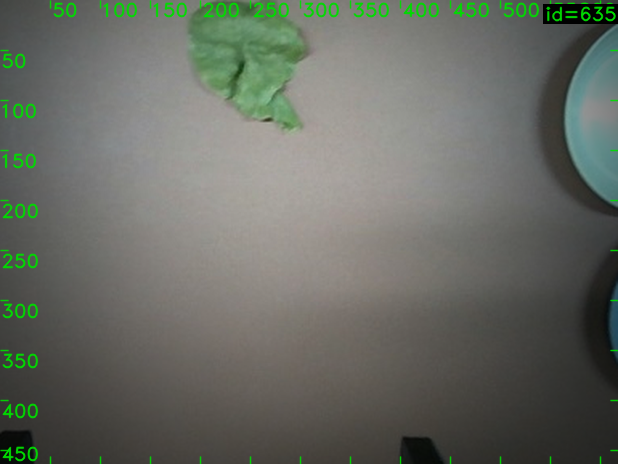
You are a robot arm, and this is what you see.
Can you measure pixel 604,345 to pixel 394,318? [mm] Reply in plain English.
From pixel 604,345 to pixel 394,318 it is 225 millimetres.
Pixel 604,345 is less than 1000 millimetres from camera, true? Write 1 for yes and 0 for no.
1
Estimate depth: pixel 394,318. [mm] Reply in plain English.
The distance between the camera and pixel 394,318 comes out to 643 millimetres.
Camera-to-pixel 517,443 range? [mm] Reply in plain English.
Pixel 517,443 is at a depth of 673 millimetres.
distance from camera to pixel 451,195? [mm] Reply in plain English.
The camera sees pixel 451,195 at a depth of 636 millimetres.
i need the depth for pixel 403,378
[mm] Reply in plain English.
Looking through the camera, pixel 403,378 is about 651 millimetres away.
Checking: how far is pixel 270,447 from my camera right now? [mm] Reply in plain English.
The estimated depth of pixel 270,447 from the camera is 642 millimetres.
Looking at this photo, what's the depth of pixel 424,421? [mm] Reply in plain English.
From the lens, pixel 424,421 is about 658 millimetres away.
